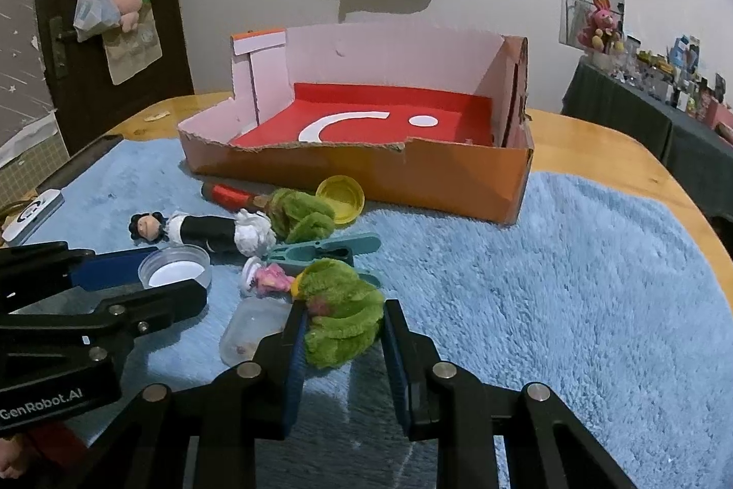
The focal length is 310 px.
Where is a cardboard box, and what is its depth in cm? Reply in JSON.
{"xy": [452, 176], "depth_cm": 16.4}
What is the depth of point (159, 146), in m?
0.334
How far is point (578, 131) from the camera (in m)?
0.336
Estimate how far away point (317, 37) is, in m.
0.326
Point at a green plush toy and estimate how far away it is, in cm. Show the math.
Pixel: (344, 305)
Endpoints: (331, 259), (351, 359)
Span in pixels = sqrt((351 - 331)**2 + (359 - 259)**2) = 102 px
True span ~ 3.7 cm
Depth = focal length * true span / span in pixels = 310 * 3.7 / 102 = 11.2 cm
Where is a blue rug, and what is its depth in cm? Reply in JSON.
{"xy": [596, 299], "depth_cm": 13.3}
